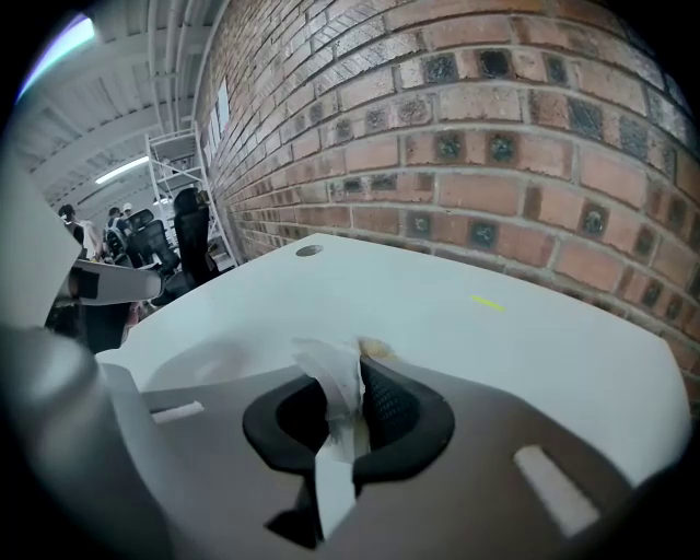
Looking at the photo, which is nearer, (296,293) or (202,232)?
(296,293)

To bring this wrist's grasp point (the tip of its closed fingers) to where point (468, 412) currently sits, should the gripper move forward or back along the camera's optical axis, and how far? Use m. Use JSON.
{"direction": "back", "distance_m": 0.066}

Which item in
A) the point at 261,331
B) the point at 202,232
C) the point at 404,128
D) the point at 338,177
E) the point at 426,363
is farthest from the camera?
the point at 202,232

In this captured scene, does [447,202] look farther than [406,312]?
Yes

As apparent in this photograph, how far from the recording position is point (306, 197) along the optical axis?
1.382ft

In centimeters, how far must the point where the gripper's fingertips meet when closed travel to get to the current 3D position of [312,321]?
6.9

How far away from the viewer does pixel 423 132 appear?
0.597ft

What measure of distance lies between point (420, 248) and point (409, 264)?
0.056 metres

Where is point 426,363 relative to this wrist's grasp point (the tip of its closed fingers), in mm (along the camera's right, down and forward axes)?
(65, 15, 6)

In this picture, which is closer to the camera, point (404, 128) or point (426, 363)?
point (426, 363)

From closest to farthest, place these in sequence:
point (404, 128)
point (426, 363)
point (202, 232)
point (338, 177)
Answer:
1. point (426, 363)
2. point (404, 128)
3. point (338, 177)
4. point (202, 232)

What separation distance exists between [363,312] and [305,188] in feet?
1.275

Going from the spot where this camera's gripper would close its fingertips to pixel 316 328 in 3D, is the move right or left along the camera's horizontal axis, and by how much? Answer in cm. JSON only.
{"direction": "left", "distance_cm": 2.7}

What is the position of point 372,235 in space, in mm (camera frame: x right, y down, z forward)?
(44, -85, 338)

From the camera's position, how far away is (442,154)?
0.183m

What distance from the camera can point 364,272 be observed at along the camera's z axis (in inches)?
9.34

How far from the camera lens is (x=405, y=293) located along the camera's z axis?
0.187 metres

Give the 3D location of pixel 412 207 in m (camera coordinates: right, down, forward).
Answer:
(0.102, -0.115, 0.254)

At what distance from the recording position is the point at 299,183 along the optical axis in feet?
1.362

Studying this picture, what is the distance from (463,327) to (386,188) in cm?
24.6

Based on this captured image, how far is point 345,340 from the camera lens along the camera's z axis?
14.6 cm

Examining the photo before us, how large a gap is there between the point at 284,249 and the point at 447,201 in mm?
332

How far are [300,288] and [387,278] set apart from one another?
0.393ft

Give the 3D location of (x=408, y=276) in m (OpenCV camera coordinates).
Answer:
(0.078, 0.000, 0.218)

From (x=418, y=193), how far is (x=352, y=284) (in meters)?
0.179

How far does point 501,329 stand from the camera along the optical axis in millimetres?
122

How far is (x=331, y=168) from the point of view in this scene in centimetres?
32.2
